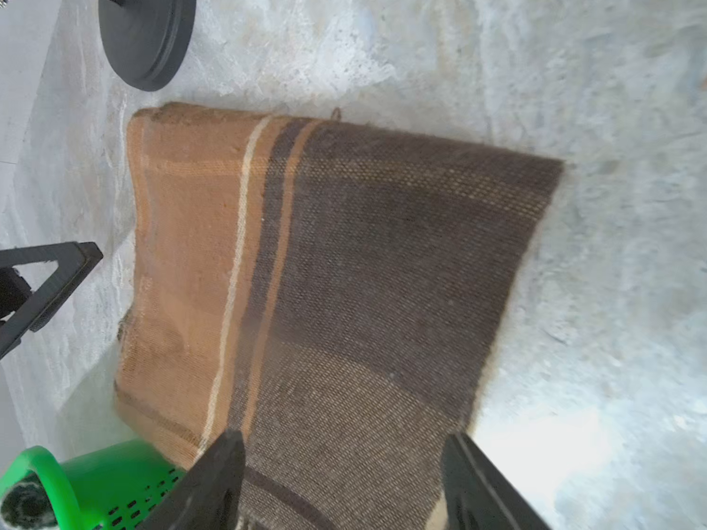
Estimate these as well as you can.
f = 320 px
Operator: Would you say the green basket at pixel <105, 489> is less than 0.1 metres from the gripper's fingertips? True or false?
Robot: false
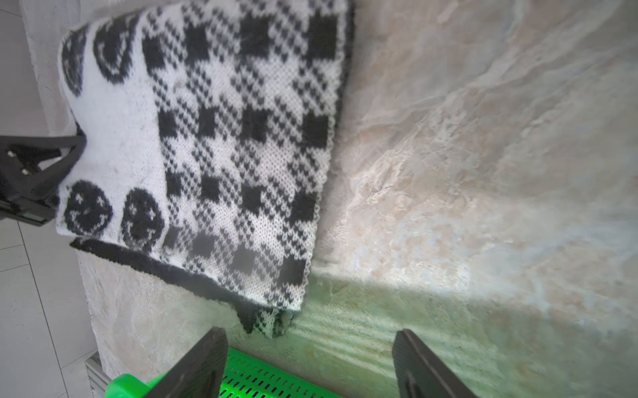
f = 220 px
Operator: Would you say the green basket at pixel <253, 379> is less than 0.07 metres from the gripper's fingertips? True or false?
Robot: false
